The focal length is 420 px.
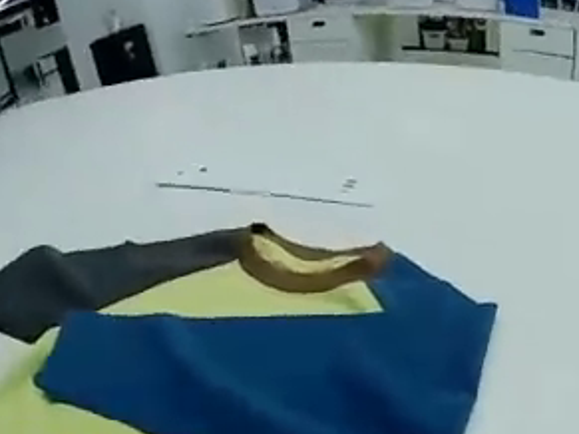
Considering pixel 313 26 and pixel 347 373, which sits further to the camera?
pixel 313 26

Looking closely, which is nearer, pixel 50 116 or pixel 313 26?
pixel 50 116

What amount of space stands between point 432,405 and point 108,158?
2.129 feet

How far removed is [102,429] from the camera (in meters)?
0.237

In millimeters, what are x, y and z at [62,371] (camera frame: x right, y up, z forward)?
(-177, -116, 275)

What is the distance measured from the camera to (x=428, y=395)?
0.730ft

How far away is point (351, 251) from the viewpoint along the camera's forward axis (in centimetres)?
35.3

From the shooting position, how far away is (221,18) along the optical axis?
241.2 cm

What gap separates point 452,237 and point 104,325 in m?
0.310

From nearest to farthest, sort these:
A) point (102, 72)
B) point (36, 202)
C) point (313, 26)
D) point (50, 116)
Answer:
point (36, 202)
point (50, 116)
point (313, 26)
point (102, 72)

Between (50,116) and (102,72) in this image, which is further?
(102,72)

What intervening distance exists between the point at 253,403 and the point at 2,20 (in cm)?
690.9

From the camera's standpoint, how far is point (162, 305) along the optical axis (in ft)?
1.095

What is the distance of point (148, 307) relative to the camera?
13.11 inches

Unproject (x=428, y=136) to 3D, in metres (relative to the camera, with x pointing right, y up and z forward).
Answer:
(0.189, 0.112, 0.544)

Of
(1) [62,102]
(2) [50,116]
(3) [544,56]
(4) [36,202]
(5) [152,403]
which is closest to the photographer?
(5) [152,403]

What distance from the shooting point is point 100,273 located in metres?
0.386

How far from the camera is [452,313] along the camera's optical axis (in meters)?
0.274

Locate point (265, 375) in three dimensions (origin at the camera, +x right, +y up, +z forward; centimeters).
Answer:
(-1.6, -10.2, 25.7)

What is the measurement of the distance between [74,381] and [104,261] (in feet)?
0.517

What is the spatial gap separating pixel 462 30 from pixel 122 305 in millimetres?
4775

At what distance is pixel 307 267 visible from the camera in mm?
344

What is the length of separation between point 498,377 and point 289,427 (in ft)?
0.445
